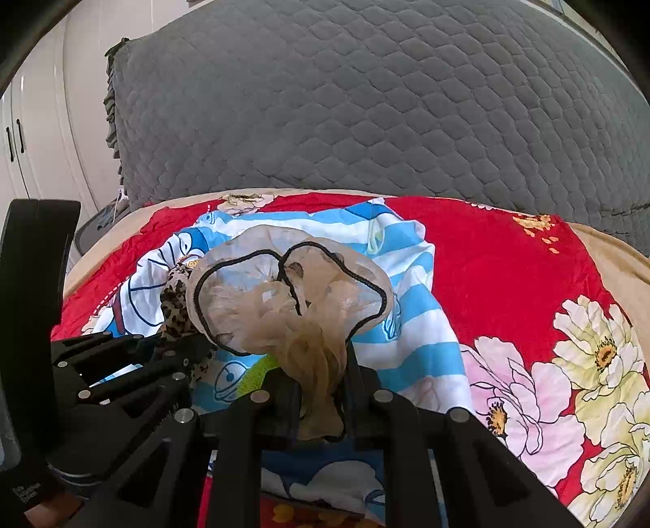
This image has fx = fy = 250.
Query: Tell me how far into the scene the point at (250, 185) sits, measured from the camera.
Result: Estimated at 0.503 m.
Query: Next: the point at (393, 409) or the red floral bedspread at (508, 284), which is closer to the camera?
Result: It's the point at (393, 409).
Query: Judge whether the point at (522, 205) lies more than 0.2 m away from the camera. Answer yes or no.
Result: yes
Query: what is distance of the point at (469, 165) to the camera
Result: I'd say 0.385 m.
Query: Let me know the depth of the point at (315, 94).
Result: I'd estimate 0.360 m.
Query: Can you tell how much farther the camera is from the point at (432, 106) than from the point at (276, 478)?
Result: My estimate is 0.235 m.
